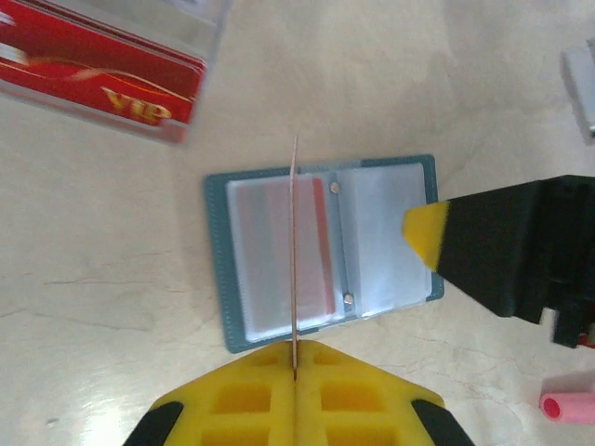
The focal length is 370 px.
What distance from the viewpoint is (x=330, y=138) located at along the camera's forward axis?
0.23 metres

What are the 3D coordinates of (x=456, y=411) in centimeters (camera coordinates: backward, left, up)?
(-27.8, -12.7, -14.4)

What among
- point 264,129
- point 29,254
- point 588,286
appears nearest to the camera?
point 588,286

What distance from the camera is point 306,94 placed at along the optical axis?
22.6 cm

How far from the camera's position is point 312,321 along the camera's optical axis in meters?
0.22

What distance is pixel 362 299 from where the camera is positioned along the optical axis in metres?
0.23

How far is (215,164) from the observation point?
0.21 metres

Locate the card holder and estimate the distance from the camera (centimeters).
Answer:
(381, 242), 23.7 centimeters

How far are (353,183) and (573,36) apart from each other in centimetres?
25.1

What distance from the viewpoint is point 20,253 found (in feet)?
0.58

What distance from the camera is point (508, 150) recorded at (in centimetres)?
28.6

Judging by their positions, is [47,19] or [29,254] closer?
[47,19]

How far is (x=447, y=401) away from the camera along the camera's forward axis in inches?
10.79

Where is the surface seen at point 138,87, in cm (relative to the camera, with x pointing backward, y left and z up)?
(-16.7, 7.1, 6.3)

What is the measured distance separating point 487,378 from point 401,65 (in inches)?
9.80

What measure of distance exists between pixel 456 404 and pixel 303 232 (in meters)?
0.19

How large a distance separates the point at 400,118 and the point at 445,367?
187 mm

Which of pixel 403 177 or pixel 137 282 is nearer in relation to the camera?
pixel 137 282

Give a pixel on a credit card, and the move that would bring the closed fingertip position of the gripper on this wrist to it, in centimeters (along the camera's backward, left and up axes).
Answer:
[295,242], offset (-12.2, -0.1, 2.5)
